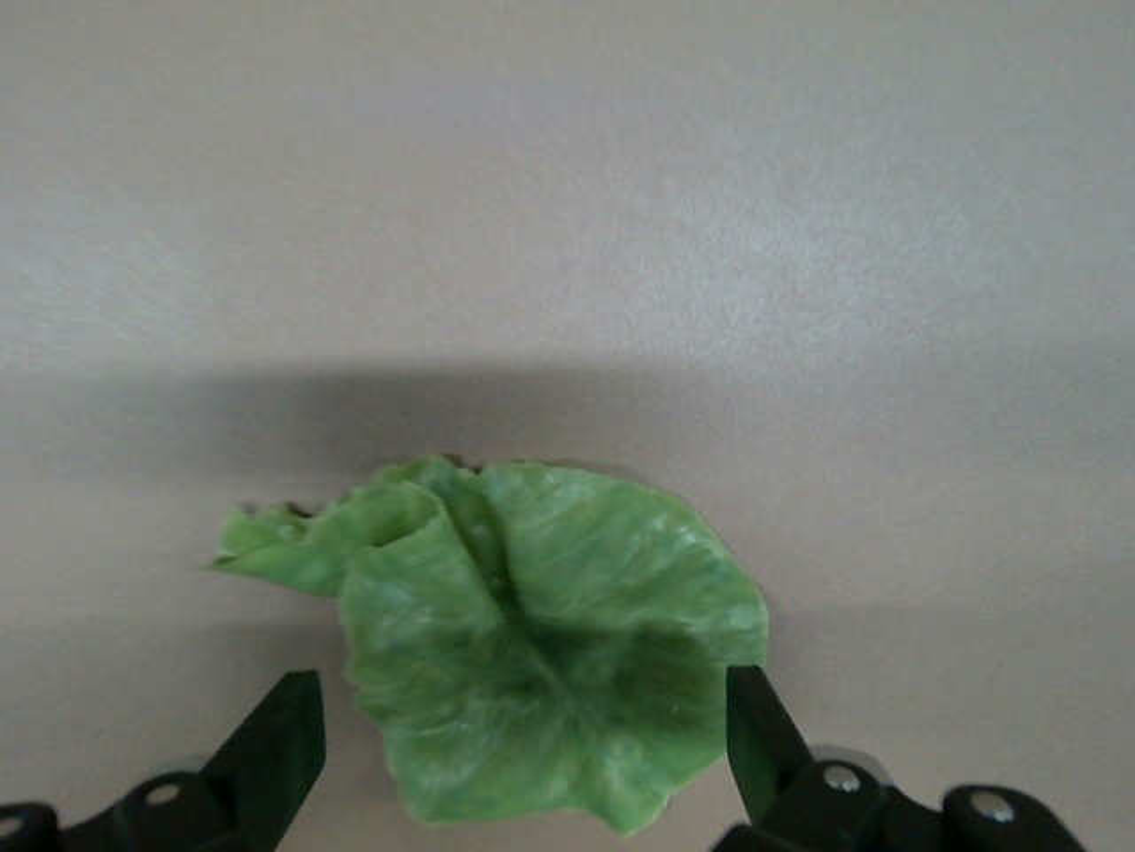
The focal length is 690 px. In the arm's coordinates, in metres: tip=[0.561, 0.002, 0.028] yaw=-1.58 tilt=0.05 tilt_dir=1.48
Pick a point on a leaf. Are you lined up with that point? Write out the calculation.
Leaf: pixel (532, 673)
Going straight down, the gripper lands at: (536, 634)
Offset right in the picture ≈ -0.002 m
Offset up in the picture ≈ -0.012 m
Picture right, in the arm's axes = (cos(yaw), sin(yaw)) = (cos(-1.58), sin(-1.58)) = (-0.009, -1.000)
Picture up, in the arm's axes = (-sin(yaw), cos(yaw)) = (1.000, -0.009)
Move = offset right * picture right + offset up * picture up = -0.002 * (-0.009, -1.000) + (-0.012) * (1.000, -0.009) = (-0.012, 0.002) m
Goal = tip + move = (0.561, 0.002) + (-0.012, 0.002) = (0.549, 0.004) m
Length of the move = sqrt((-0.012)^2 + 0.002^2) = 0.012 m
Lined up (within 0.02 m)? 0.012 < 0.02, so yes
